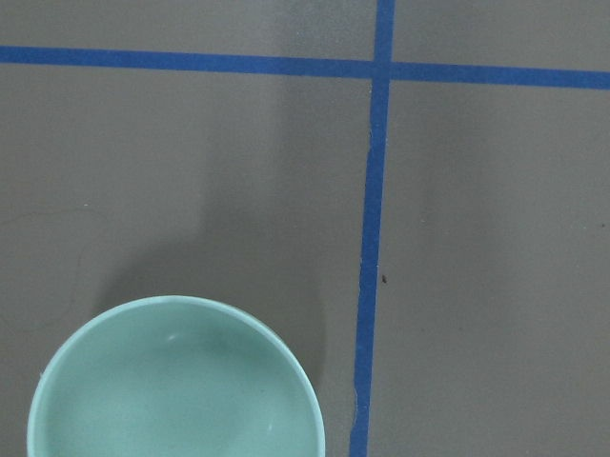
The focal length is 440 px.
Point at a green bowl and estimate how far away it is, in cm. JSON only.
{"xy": [166, 376], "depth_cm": 24.7}
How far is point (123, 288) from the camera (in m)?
0.255
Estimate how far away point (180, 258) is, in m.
0.254
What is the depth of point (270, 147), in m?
0.252
